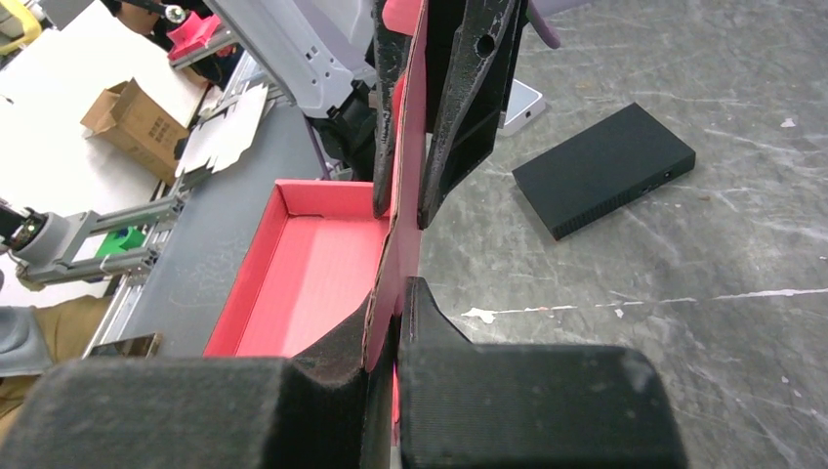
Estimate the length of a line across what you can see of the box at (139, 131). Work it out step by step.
True size ≈ 34.9 cm
Opposite edges: (126, 153), (157, 103)
Apparent size = √((157 - 126)² + (153 - 103)²) = 59 px
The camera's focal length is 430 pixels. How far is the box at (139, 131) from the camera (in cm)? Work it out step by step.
Distance = focal length × true size / apparent size = 430 × 34.9 / 59 = 254.4 cm
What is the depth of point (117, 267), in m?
0.790
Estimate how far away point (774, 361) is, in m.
0.323
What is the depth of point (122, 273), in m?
0.795
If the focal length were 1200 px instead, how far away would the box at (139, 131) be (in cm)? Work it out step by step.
Distance = focal length × true size / apparent size = 1200 × 34.9 / 59 = 709.8 cm
